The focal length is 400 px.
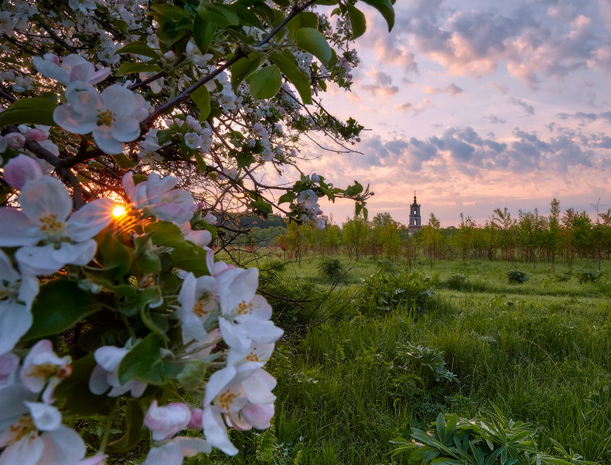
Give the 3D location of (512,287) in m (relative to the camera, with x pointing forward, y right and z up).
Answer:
(8.58, 4.39, -1.19)

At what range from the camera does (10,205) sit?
3.37 feet

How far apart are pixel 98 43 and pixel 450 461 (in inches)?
81.7

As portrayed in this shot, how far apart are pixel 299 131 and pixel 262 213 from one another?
4.13 feet

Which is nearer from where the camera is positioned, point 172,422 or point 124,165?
point 172,422

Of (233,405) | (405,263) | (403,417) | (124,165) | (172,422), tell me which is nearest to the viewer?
(172,422)

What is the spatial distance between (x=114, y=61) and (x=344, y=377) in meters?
2.43

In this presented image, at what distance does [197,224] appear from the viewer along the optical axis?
2.30 ft

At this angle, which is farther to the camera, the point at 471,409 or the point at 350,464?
the point at 471,409

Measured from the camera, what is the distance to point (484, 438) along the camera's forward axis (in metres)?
1.27

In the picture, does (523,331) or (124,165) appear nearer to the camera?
(124,165)

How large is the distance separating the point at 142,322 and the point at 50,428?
135 millimetres

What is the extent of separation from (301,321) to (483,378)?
188 centimetres

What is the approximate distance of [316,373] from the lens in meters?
2.80

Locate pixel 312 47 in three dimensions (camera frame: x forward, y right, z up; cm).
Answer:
(77, 1, 35)

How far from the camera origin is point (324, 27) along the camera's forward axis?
2816 millimetres

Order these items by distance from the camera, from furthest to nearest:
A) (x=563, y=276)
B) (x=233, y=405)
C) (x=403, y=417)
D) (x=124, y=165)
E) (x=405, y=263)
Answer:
(x=405, y=263), (x=563, y=276), (x=403, y=417), (x=124, y=165), (x=233, y=405)

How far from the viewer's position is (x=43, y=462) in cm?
35

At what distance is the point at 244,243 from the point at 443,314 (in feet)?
9.46

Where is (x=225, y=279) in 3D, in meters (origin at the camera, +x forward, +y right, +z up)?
(0.47, -0.10, -0.06)

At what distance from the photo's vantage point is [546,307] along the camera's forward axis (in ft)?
17.6

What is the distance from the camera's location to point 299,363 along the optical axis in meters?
3.14

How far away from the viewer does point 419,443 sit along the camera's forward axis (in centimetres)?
148
